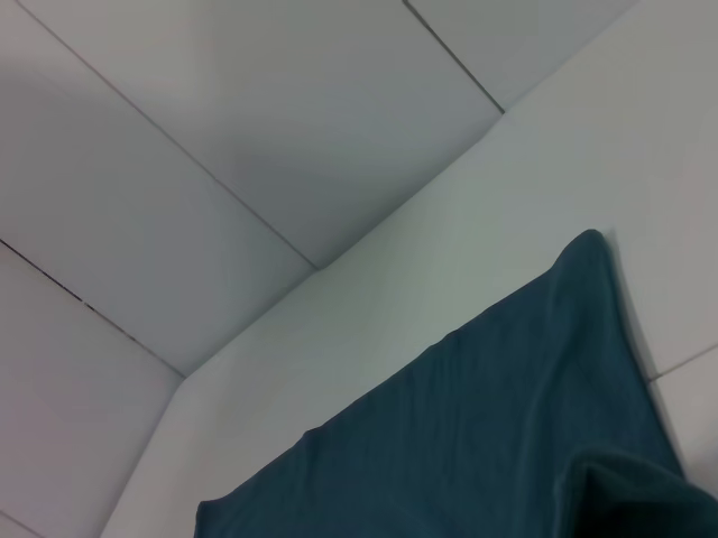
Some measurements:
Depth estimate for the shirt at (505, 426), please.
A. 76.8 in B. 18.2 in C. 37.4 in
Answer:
B
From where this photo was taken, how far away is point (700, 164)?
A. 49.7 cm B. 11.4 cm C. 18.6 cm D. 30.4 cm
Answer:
A
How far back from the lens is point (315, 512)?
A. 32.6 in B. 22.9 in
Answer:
B
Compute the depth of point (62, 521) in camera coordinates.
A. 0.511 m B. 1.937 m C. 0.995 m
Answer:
C
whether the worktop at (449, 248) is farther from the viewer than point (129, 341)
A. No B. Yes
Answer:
A
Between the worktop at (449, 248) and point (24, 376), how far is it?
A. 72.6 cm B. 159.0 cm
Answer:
A
